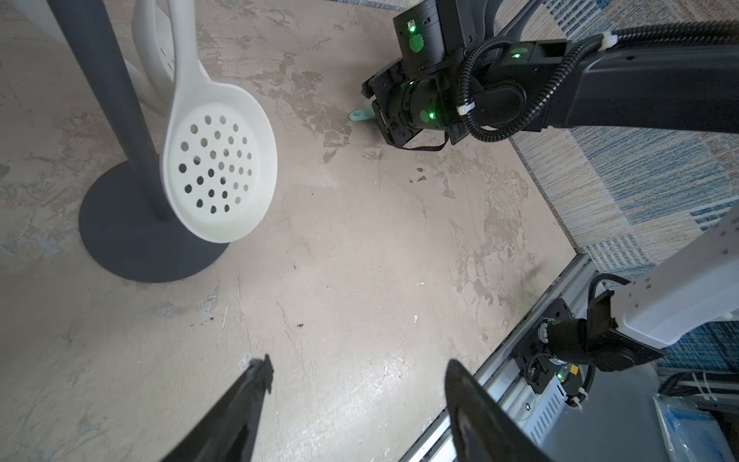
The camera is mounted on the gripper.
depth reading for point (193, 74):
0.144 meters
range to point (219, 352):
0.260 meters
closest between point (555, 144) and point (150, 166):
point (150, 166)
